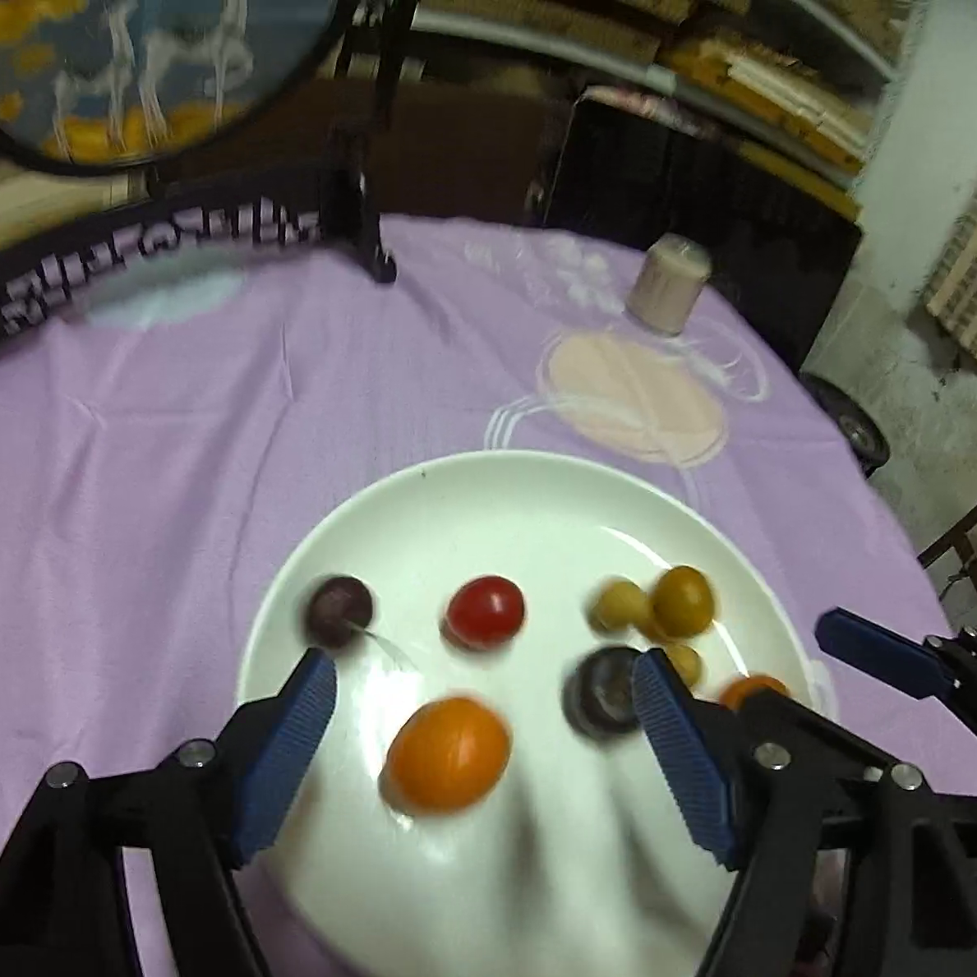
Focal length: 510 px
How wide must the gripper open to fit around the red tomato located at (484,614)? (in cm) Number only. 3.3
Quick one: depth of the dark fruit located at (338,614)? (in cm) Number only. 17.6
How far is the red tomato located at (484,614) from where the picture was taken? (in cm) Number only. 19.7
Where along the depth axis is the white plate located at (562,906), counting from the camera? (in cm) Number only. 15.2
